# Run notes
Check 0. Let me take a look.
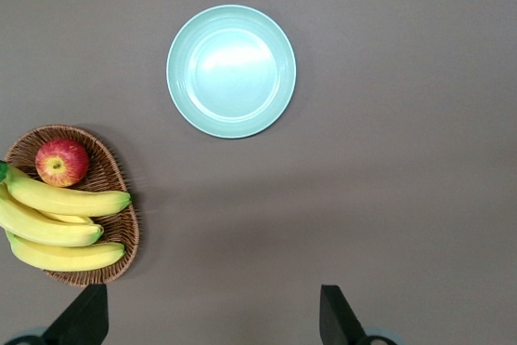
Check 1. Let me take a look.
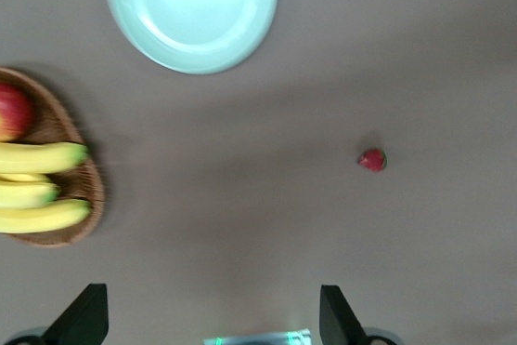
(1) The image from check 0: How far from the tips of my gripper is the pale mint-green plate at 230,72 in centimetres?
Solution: 44.1 centimetres
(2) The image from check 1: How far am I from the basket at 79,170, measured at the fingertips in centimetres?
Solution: 41.8 centimetres
